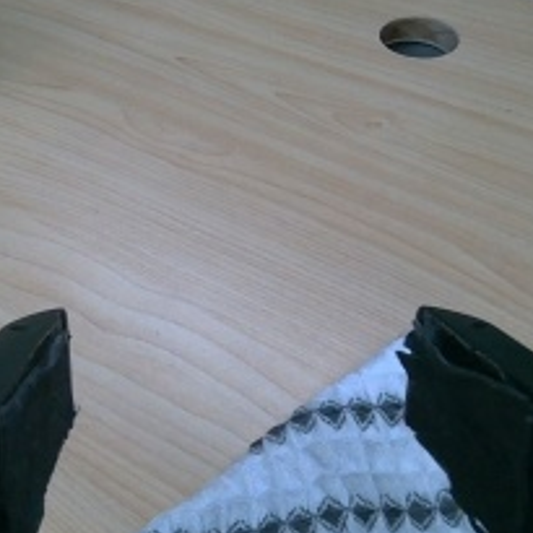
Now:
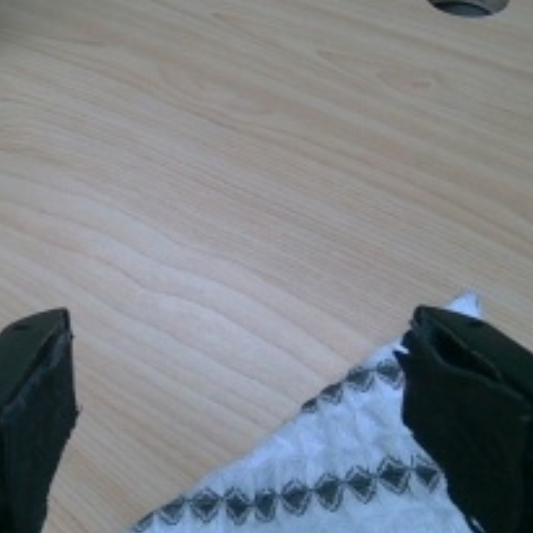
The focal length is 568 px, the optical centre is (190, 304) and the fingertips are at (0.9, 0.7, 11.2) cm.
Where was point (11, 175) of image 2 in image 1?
out of view
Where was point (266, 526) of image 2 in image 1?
out of view
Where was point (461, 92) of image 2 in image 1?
[412, 132]
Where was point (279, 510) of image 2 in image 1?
out of view
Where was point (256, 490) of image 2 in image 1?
[202, 531]
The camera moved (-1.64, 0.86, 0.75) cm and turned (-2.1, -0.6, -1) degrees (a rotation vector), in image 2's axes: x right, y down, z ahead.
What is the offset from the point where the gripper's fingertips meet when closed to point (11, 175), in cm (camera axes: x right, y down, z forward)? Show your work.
Match in image 1: out of view, so can't triangulate
Depth ~ 28.8 cm
Right of the camera = (x - centre x) * depth / focal length = (11 - 190) * 28.8 / 568 = -9.1 cm
Down from the camera = (y - centre y) * depth / focal length = (175 - 304) * 28.8 / 568 = -6.5 cm
Offset = (right, down, depth) - fingertips = (-9.1, -6.5, 28.8) - (0.9, 0.7, 11.2) = (-10.0, -7.2, 17.6) cm
Between the fingers? no
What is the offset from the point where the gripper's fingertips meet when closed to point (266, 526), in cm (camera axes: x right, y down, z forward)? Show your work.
Match in image 1: out of view, so can't triangulate
Depth ~ 17.4 cm
Right of the camera = (x - centre x) * depth / focal length = (266 - 190) * 17.4 / 568 = 2.3 cm
Down from the camera = (y - centre y) * depth / focal length = (526 - 304) * 17.4 / 568 = 6.8 cm
Offset = (right, down, depth) - fingertips = (2.3, 6.8, 17.4) - (0.9, 0.7, 11.2) = (1.4, 6.1, 6.2) cm
Between the fingers? no
